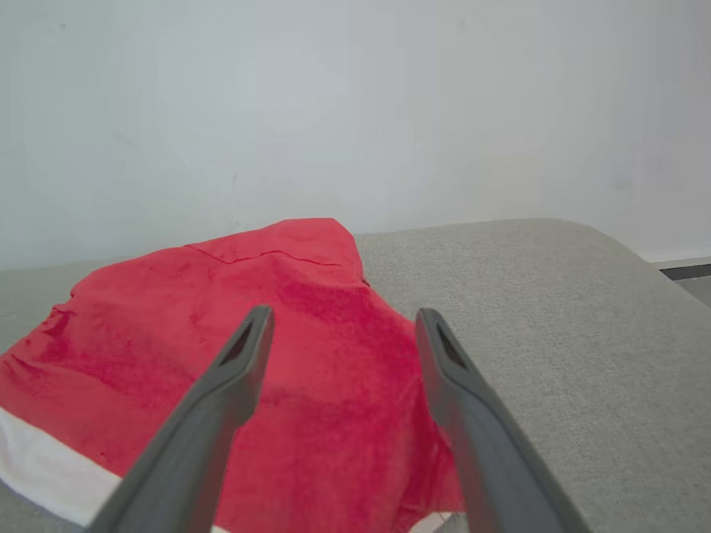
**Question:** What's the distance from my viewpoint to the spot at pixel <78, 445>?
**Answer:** about 18.0 centimetres

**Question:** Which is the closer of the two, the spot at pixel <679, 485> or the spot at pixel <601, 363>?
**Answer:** the spot at pixel <679, 485>

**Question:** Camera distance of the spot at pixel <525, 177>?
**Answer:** about 64.5 centimetres

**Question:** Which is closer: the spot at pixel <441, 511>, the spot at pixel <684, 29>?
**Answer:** the spot at pixel <441, 511>

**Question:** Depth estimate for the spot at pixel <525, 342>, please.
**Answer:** about 25.6 centimetres

